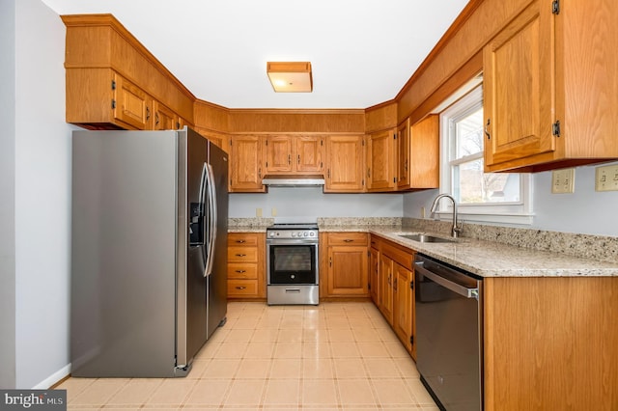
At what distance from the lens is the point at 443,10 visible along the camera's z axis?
177 cm

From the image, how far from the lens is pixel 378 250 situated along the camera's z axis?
2.97m

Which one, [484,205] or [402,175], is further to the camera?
[402,175]

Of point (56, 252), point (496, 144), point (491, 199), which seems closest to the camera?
point (496, 144)

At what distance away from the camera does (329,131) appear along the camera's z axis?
359 cm

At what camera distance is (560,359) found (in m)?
1.13

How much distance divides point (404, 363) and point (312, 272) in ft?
4.78

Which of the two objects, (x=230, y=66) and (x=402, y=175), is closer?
(x=230, y=66)

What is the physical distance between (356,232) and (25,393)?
2.89m

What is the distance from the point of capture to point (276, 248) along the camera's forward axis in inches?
131

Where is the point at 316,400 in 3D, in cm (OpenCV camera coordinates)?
(4, 118, 170)

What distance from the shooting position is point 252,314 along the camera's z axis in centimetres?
308

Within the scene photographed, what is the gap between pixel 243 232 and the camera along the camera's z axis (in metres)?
3.33

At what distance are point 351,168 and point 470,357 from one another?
8.66ft

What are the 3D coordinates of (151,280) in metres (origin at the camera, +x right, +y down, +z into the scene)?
(-1.07, 0.51, 1.91)

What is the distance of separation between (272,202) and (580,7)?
3297 mm

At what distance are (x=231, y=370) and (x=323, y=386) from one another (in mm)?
676

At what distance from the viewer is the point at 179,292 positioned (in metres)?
1.92

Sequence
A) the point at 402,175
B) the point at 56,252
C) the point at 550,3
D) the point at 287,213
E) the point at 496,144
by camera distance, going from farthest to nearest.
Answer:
the point at 287,213, the point at 402,175, the point at 56,252, the point at 496,144, the point at 550,3

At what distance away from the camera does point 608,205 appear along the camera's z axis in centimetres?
124

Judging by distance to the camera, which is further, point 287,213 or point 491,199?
point 287,213

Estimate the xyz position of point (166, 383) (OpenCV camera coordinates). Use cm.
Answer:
(-94, 118, 187)

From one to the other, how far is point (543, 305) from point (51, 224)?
2705 mm
